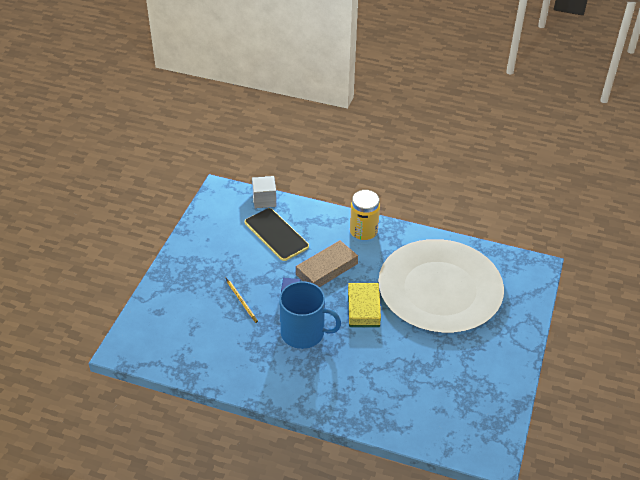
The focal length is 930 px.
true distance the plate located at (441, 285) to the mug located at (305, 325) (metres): 0.34
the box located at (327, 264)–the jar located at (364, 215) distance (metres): 0.14
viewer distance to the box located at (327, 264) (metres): 2.00
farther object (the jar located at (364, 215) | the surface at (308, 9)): surface at (308, 9)
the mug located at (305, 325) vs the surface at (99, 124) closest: mug located at (305, 325)
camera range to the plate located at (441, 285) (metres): 1.99
